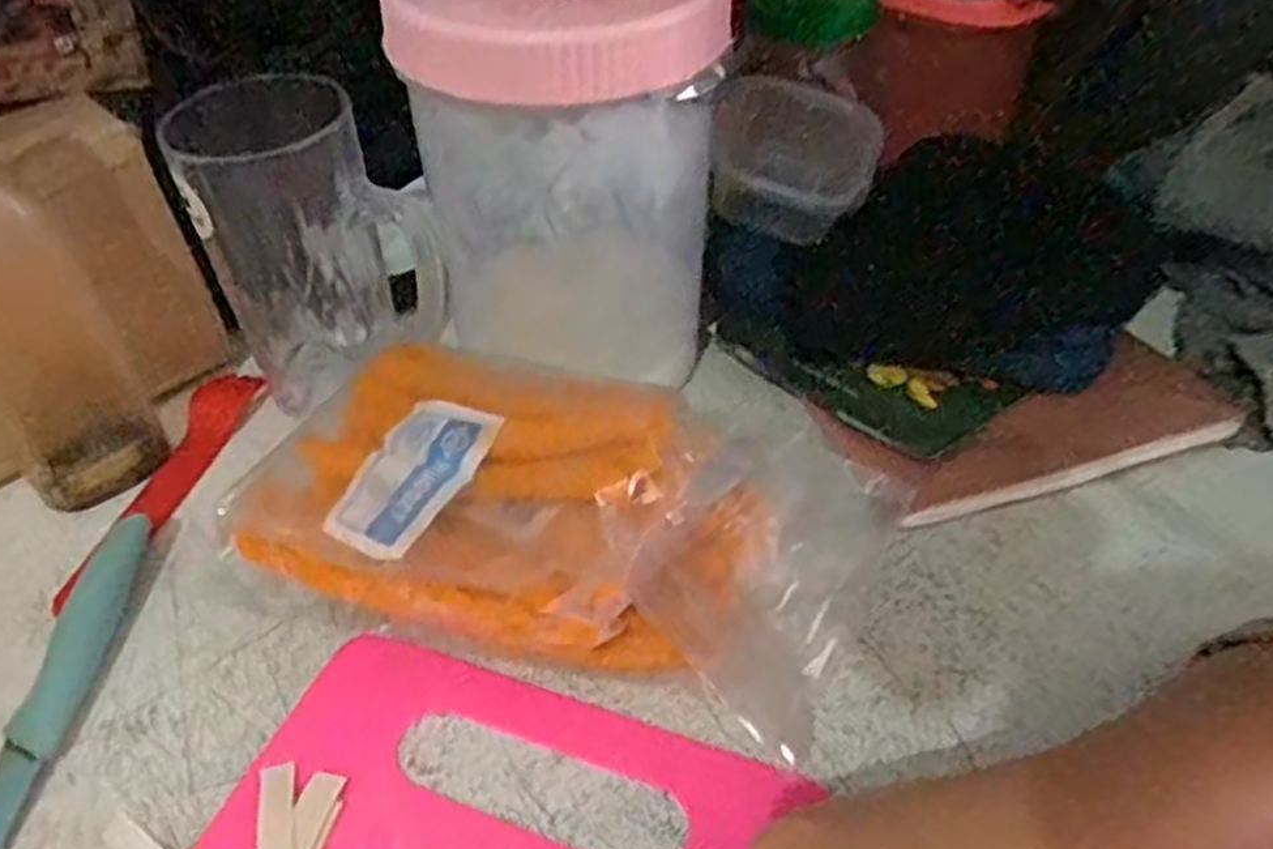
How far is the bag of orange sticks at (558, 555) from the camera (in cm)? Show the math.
Edges: (285, 440), (844, 637)
Physical size ≈ 22.9 cm
Size in pixels = √((844 − 285)² + (637 − 440)²) = 593 px
Focal length ≈ 940 px
Distance from the camera = focal length × physical size / size in pixels = 940 × 22.9 / 593 = 36.3 cm
